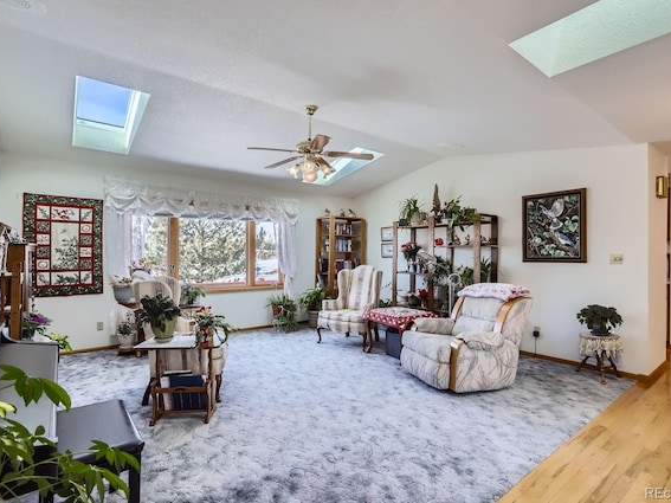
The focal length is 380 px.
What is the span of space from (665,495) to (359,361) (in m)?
2.86

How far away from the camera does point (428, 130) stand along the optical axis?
4.00m

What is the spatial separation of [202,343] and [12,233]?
2.13m

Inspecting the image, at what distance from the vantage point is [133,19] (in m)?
2.29

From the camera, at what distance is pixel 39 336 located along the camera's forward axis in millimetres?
2974

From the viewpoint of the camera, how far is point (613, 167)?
3.92 metres

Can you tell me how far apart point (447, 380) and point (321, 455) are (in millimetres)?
1456

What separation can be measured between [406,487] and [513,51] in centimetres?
259

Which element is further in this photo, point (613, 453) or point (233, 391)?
point (233, 391)

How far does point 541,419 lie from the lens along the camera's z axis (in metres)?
2.86

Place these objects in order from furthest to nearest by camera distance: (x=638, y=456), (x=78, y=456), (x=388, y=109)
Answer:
(x=388, y=109) > (x=638, y=456) > (x=78, y=456)

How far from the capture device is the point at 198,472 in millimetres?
2212

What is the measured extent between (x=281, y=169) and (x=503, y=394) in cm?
397

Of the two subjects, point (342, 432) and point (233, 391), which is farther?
point (233, 391)

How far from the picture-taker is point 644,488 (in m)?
2.02

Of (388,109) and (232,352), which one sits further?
(232,352)

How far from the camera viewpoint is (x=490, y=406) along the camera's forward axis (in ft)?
10.3

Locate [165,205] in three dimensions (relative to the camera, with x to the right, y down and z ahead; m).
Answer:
(-2.32, -0.63, 5.25)

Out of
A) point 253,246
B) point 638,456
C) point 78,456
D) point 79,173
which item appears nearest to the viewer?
point 78,456

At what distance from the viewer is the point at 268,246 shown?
6.40 meters

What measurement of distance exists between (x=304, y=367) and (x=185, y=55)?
3.13 m

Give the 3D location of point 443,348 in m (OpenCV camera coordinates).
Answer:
(0.96, 0.86, 3.36)

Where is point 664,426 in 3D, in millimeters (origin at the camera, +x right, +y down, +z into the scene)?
(2390, 1272, 2728)
